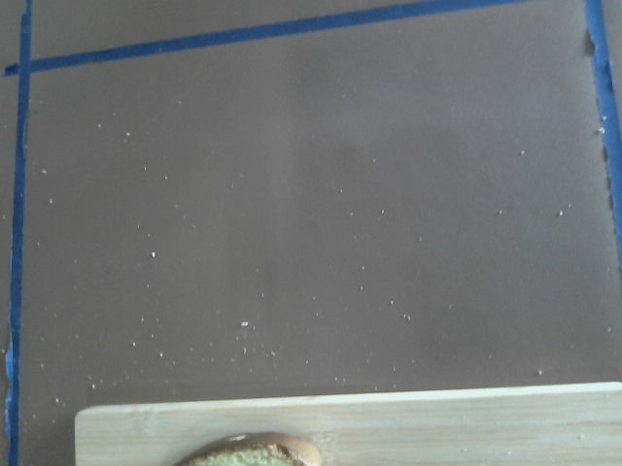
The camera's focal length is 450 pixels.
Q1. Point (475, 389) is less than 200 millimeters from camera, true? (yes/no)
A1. no

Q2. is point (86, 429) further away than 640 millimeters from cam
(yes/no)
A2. no

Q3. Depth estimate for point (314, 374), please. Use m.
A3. roughly 0.286 meters

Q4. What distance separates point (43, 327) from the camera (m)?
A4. roughly 0.321 meters

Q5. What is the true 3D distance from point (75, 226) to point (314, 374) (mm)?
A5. roughly 201 millimeters

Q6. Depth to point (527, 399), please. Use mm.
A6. roughly 249 millimeters

